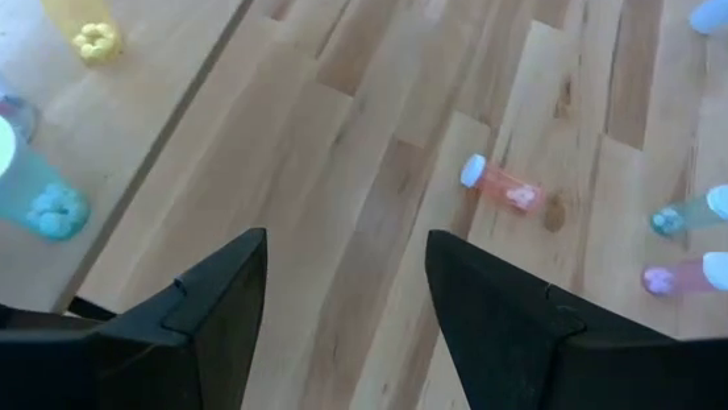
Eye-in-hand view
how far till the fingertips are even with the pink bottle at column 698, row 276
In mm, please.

Approximately 164 mm.

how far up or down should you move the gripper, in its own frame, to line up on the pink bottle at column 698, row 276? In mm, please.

Down 114 mm.

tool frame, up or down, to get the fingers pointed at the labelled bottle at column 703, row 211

Down.

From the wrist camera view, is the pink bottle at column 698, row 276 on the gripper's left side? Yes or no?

No.

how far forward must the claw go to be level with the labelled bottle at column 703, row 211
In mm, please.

Approximately 198 mm.

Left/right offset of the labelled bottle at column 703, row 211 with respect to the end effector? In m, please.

Right 0.285 m.

